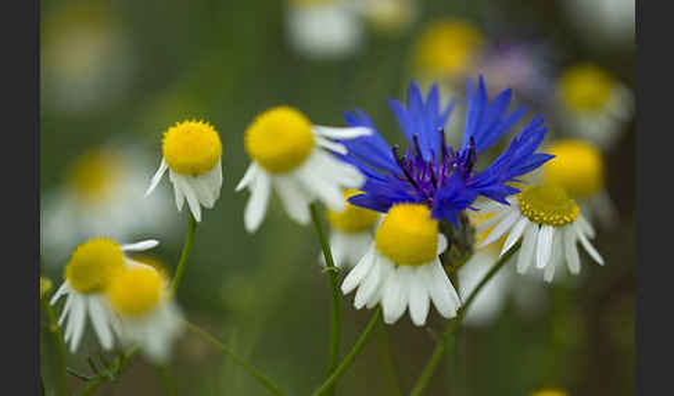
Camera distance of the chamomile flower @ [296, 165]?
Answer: 7.2 in
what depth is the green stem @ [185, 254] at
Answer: 7.5 in
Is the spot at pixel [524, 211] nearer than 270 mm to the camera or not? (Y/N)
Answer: Y
